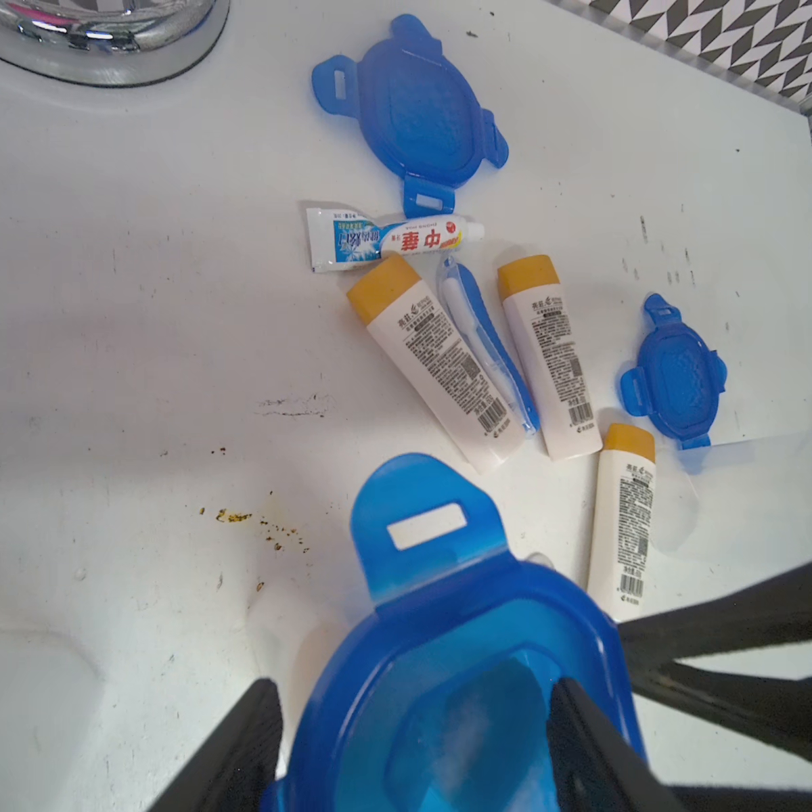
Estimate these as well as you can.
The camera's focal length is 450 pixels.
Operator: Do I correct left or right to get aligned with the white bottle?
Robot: The white bottle? right.
